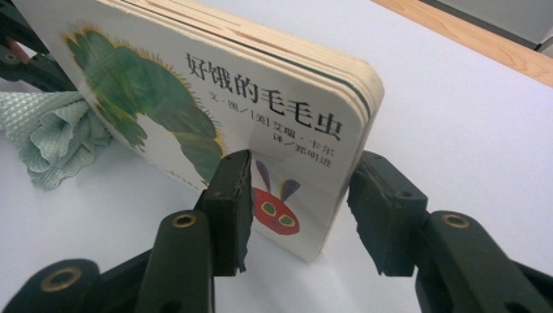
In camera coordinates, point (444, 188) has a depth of 0.20 m.
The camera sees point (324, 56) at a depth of 0.07 m.
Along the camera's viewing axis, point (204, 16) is 0.08 m out.
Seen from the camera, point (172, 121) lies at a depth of 0.13 m.
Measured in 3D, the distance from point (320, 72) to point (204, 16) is 0.04 m.
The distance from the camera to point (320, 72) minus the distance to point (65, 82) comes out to -0.13 m.
